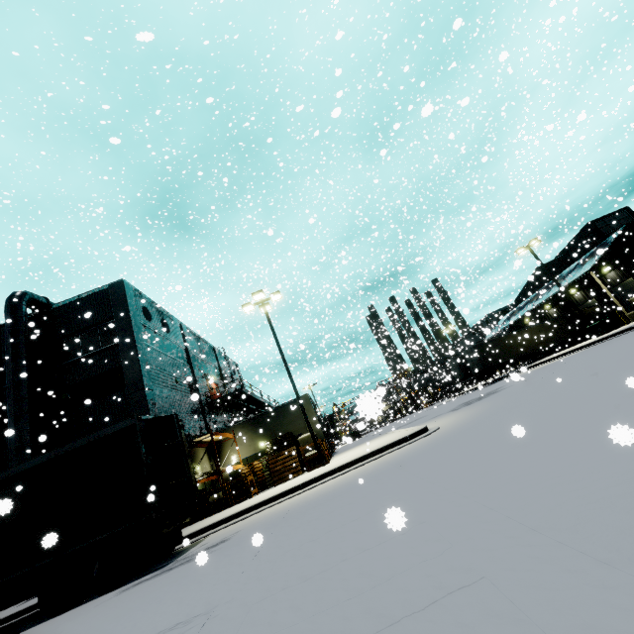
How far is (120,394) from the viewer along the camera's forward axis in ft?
58.5

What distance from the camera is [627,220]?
33719 mm

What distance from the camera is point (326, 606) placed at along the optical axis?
2.41m

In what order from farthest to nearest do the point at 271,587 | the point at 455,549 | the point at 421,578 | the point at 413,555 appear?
the point at 271,587 > the point at 413,555 > the point at 455,549 > the point at 421,578

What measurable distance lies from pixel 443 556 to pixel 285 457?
2044 cm

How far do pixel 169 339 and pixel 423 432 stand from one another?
19958mm

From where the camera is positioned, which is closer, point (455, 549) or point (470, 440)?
point (455, 549)

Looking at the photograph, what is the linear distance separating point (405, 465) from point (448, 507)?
422cm

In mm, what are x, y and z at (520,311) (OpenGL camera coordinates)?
(27092, 725, -42188)

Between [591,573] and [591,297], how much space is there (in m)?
45.9

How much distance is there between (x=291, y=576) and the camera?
3.38 metres

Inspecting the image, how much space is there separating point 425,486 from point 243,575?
2.76 m

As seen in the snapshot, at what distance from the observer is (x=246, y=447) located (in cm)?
2391

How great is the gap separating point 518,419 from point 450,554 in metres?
5.40

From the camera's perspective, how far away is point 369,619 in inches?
79.9

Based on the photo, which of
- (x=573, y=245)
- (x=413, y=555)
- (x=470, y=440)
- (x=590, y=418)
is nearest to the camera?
(x=413, y=555)

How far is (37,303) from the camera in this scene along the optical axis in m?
20.0

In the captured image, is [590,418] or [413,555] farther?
[590,418]

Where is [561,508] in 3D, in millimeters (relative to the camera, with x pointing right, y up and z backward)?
(1798, -1411, -2334)

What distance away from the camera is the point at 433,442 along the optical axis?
902 cm

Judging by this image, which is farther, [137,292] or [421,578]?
[137,292]

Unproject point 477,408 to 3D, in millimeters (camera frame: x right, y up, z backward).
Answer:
(6768, -3853, -13328)

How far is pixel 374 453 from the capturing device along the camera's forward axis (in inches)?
457
